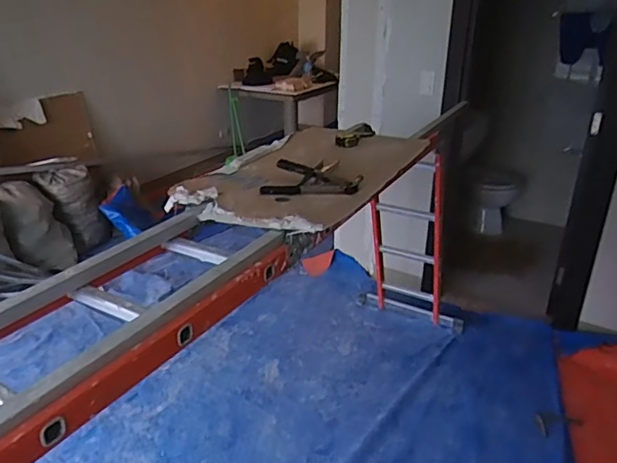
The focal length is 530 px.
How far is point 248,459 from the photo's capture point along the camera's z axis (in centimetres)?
212.0

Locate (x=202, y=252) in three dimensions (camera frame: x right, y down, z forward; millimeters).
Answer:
(-246, 49, 1217)

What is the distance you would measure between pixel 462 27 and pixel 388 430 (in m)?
1.918

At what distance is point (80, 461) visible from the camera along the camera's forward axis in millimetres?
2071

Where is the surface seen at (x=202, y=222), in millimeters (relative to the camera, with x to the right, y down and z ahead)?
(-271, -23, 1344)

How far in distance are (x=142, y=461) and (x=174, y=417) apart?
0.257 meters

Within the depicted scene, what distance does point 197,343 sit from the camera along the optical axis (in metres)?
2.792

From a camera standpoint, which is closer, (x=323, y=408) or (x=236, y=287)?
(x=236, y=287)

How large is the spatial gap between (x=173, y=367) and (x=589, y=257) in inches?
82.90

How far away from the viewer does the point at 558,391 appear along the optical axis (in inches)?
99.70

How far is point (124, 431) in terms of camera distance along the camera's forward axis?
7.289 feet

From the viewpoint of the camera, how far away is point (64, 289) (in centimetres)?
103.9

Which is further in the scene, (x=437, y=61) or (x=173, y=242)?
(x=437, y=61)

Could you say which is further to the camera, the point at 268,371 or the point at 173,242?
the point at 268,371

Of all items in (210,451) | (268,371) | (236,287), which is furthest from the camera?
(268,371)

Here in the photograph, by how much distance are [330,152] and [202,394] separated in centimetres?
137.8

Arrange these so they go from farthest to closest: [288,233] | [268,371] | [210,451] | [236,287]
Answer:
1. [268,371]
2. [210,451]
3. [288,233]
4. [236,287]

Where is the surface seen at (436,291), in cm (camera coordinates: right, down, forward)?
(65.9, 31.1, 277.8)

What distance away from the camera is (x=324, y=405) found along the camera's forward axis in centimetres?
235.2

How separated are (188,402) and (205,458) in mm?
345

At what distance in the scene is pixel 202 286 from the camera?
1006mm

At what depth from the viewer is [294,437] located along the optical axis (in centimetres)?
218.9

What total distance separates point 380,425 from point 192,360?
1.012 meters
